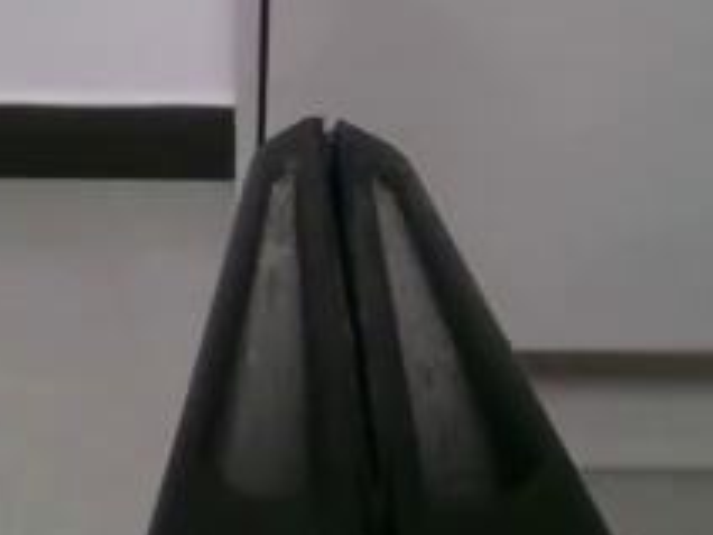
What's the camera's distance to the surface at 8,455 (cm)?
Depth: 58.5 centimeters.
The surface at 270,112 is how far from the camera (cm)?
Maybe 39.5 centimeters.
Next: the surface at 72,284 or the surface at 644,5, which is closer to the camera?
That's the surface at 644,5.
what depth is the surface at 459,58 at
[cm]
It's about 38.6 centimeters away.
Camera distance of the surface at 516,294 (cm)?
48.9 centimeters, roughly.
